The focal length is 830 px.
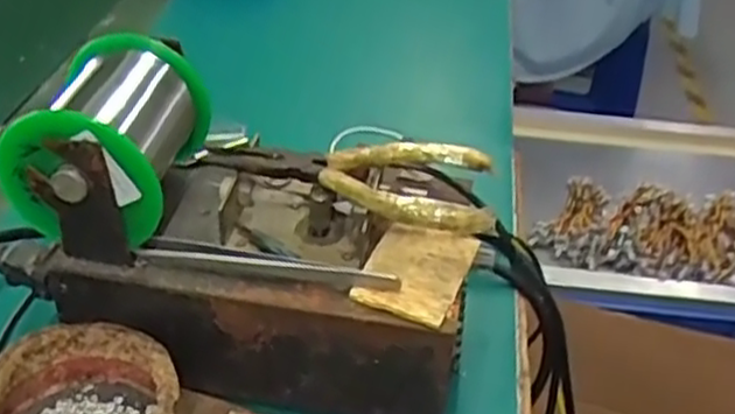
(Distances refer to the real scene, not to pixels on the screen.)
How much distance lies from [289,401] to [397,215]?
4.07 inches

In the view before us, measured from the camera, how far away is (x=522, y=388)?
41.1 cm

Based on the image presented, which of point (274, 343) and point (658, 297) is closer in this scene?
point (274, 343)

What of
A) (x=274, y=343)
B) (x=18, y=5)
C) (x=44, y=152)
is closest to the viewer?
(x=44, y=152)

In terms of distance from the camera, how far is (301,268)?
1.161 feet

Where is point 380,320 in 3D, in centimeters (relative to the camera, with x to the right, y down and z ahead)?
(0.5, 4.7, 34.2)

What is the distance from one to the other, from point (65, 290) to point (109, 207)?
2.04 inches

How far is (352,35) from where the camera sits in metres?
1.066

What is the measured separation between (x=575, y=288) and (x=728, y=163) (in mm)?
502

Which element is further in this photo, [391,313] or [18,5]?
[18,5]

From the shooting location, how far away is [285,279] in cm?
35.5

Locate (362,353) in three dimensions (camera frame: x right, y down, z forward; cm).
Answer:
(-0.2, 6.3, 35.4)

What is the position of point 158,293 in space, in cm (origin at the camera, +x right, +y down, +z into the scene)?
(-9.0, 3.7, 35.3)

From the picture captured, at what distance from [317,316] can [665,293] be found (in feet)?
2.612

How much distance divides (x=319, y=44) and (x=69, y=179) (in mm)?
780

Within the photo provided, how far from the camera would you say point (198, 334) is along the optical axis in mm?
364

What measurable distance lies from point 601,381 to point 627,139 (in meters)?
0.453

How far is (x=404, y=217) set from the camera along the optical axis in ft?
1.145

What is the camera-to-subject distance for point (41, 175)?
0.333 metres

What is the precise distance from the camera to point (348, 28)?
3.466 feet

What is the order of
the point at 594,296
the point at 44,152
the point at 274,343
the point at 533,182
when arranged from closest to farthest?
1. the point at 44,152
2. the point at 274,343
3. the point at 594,296
4. the point at 533,182

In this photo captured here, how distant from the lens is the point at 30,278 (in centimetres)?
37.7

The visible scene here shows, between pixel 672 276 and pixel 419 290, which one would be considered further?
pixel 672 276
